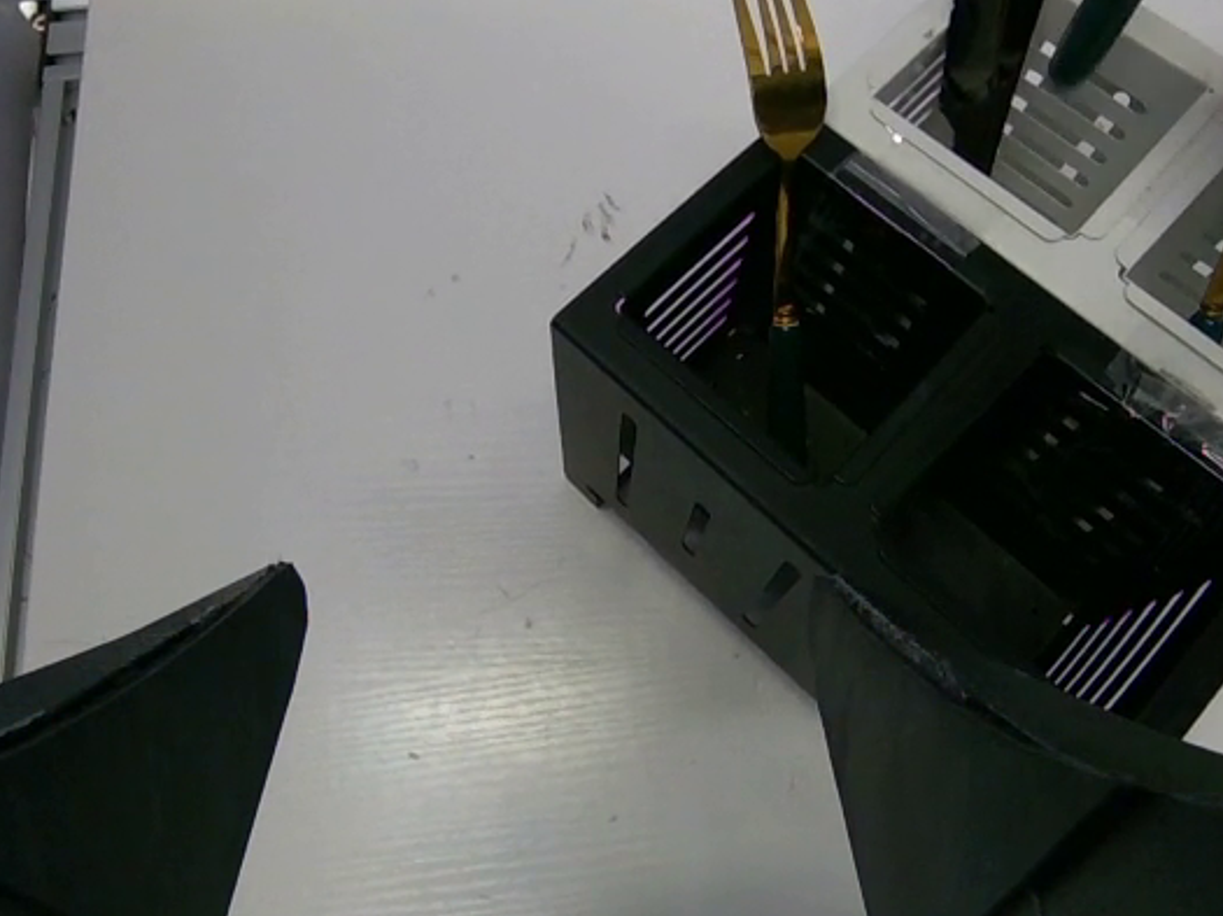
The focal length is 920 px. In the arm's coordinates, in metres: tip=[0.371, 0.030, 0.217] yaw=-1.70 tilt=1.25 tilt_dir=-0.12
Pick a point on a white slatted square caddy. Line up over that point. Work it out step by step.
White slatted square caddy: at (1070, 152)
Where the gripper would land: (586, 731)
Gap right in the image ≈ 0.176 m
Gap up in the image ≈ 0.198 m
Image right, in the arm's axes = (cos(yaw), sin(yaw)) = (cos(-1.70), sin(-1.70)) = (-0.129, -0.992)
Image up, in the arm's axes = (-sin(yaw), cos(yaw)) = (0.992, -0.129)
Move = gap right · image right + gap up · image up = 0.176 · (-0.129, -0.992) + 0.198 · (0.992, -0.129) = (0.174, -0.200) m
Goal = tip + move = (0.371, 0.030) + (0.174, -0.200) = (0.545, -0.170) m
Length of the move = √(0.174² + (-0.200)²) = 0.265 m
Lined up to begin with (within 0.02 m)? 0.265 ≥ 0.02, so no
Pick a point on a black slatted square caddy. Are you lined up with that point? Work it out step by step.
Black slatted square caddy: at (686, 532)
Where the gripper would land: (586, 731)
Gap right in the image ≈ 0.034 m
Gap up in the image ≈ 0.058 m
Image right, in the arm's axes = (cos(yaw), sin(yaw)) = (cos(-1.70), sin(-1.70)) = (-0.129, -0.992)
Image up, in the arm's axes = (-sin(yaw), cos(yaw)) = (0.992, -0.129)
Move = gap right · image right + gap up · image up = 0.034 · (-0.129, -0.992) + 0.058 · (0.992, -0.129) = (0.053, -0.041) m
Goal = tip + move = (0.371, 0.030) + (0.053, -0.041) = (0.424, -0.011) m
Length of the move = √(0.053² + (-0.041)²) = 0.067 m
Lined up (within 0.02 m)? 0.067 ≥ 0.02, so no
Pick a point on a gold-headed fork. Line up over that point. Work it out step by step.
Gold-headed fork: at (776, 33)
Where the gripper would land: (586, 731)
Gap right in the image ≈ 0.055 m
Gap up in the image ≈ 0.175 m
Image right, in the arm's axes = (cos(yaw), sin(yaw)) = (cos(-1.70), sin(-1.70)) = (-0.129, -0.992)
Image up, in the arm's axes = (-sin(yaw), cos(yaw)) = (0.992, -0.129)
Move = gap right · image right + gap up · image up = 0.055 · (-0.129, -0.992) + 0.175 · (0.992, -0.129) = (0.167, -0.077) m
Goal = tip + move = (0.371, 0.030) + (0.167, -0.077) = (0.538, -0.047) m
Length of the move = √(0.167² + (-0.077)²) = 0.184 m
Lined up to begin with (within 0.02 m)? 0.184 ≥ 0.02, so no
